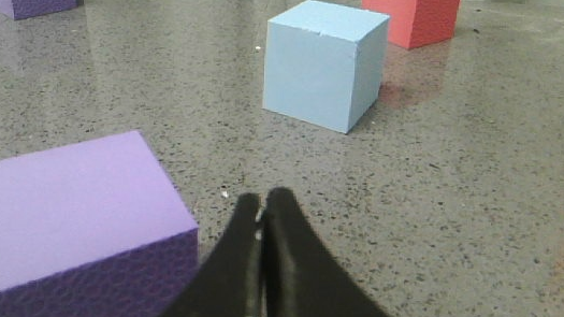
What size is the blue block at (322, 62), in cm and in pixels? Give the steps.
Real size ≈ 8.1 cm
Edge pixels: (311, 123), (333, 5)
Apparent size = √((333 − 311)² + (123 − 5)²) = 120 px
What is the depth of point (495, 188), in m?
0.276
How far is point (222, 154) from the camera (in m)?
0.294
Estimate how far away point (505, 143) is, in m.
0.318
